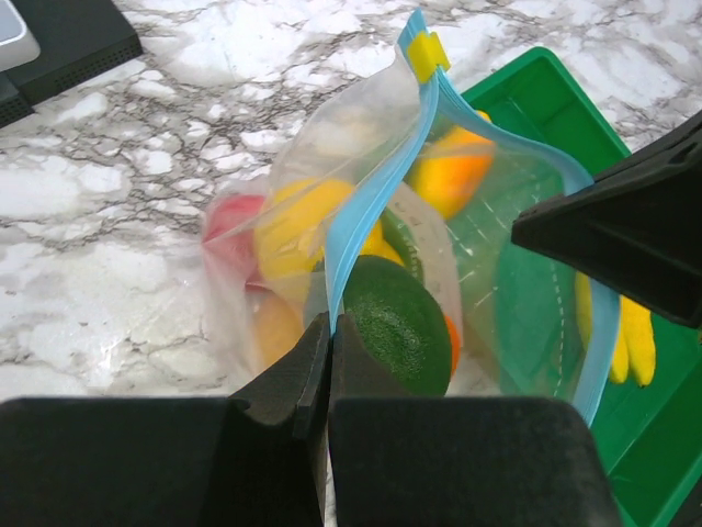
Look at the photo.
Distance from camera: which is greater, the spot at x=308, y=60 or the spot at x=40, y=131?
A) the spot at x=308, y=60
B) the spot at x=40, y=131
A
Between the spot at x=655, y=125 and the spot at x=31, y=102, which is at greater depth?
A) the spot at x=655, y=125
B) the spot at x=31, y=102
A
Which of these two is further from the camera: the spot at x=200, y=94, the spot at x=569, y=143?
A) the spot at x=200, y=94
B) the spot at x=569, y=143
B
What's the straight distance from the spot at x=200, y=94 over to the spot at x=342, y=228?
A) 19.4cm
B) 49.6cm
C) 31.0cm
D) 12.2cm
C
